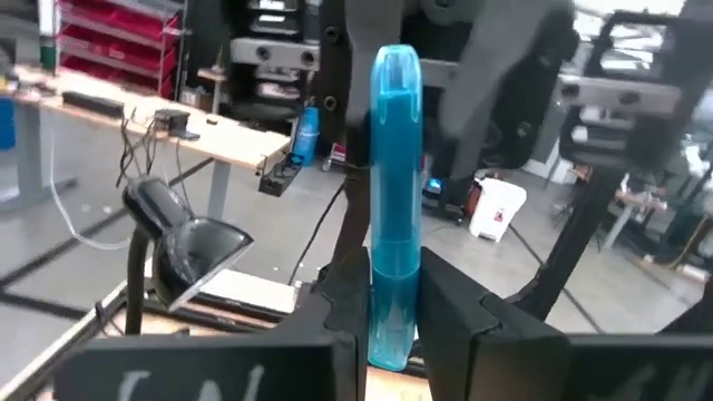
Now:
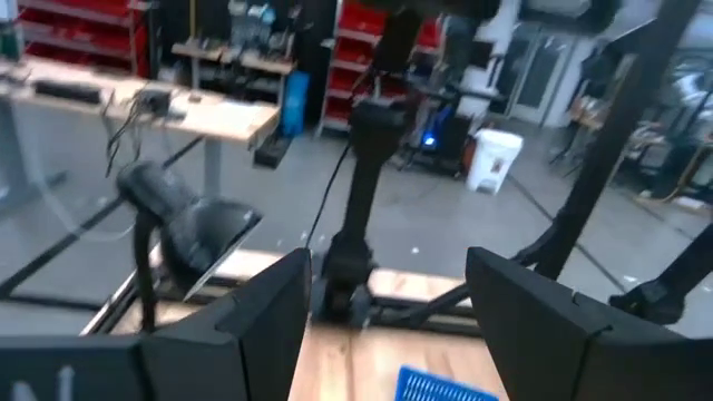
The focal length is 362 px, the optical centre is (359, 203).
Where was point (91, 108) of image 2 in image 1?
[113, 121]
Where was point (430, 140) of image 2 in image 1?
[435, 183]
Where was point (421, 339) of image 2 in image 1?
[401, 380]
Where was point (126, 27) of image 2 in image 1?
[158, 49]
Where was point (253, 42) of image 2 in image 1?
[274, 74]
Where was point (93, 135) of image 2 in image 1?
[110, 146]
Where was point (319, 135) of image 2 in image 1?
[328, 167]
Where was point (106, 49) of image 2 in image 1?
[136, 68]
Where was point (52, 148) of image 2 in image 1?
[69, 155]
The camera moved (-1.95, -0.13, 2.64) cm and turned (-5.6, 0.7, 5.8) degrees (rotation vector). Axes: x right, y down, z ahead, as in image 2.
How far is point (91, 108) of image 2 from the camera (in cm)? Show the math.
Match in image 1: (113, 121)
Lens distortion: small
Without the rotation = (113, 121) rotated by (5.6, -0.7, -5.8) degrees = (91, 109)
Parallax in y = 109 - 108 = 1 px, too small to triangulate
Depth ~ 164.2 cm
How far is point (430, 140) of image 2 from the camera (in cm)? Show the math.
Match in image 1: (435, 183)
Lens distortion: small
Without the rotation = (435, 183) rotated by (5.6, -0.7, -5.8) degrees = (427, 140)
Parallax in x = 427 - 430 = -3 px, too small to triangulate
Depth ~ 399.6 cm
